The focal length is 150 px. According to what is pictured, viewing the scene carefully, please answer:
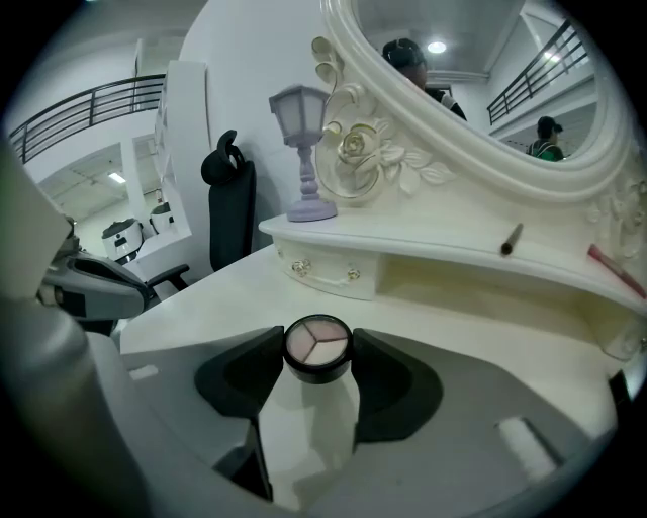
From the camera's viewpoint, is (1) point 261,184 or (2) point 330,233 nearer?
(2) point 330,233

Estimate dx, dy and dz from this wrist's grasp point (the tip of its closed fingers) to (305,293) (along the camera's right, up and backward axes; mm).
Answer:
(-14, -2, -101)

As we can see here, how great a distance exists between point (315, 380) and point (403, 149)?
0.272 meters

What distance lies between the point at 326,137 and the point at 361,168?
88 mm

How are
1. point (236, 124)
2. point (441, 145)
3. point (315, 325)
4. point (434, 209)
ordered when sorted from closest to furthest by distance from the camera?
point (315, 325) → point (441, 145) → point (434, 209) → point (236, 124)

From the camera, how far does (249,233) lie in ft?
1.487

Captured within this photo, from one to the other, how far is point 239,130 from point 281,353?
2.517 feet

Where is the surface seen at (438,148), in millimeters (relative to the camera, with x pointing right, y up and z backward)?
(147, 134, -141)

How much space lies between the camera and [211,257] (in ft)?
2.280

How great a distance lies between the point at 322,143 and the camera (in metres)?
0.227

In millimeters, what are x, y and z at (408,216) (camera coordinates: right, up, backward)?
(128, 56, -202)

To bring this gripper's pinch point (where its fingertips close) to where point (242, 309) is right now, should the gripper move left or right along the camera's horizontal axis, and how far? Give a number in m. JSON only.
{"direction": "left", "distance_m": 0.102}

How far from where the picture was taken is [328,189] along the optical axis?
263 mm

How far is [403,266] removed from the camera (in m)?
0.233

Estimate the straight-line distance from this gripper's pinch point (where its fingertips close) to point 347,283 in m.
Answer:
0.081

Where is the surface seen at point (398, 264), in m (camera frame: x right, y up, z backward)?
(0.129, -0.017, -0.238)

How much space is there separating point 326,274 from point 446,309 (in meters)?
0.153

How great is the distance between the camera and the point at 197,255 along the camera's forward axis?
2.532ft

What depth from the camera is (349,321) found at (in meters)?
0.158

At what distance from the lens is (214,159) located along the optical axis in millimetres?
465

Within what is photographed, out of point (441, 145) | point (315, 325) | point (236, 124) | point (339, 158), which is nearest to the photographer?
point (315, 325)

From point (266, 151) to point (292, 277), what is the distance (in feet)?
1.514

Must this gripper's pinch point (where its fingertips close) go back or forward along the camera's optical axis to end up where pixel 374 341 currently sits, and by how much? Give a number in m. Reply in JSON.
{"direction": "back", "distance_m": 0.032}

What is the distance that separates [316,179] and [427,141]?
19.0 cm

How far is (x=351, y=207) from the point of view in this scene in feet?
0.841

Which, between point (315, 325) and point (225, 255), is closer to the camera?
point (315, 325)

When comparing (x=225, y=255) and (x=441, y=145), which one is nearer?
(x=441, y=145)
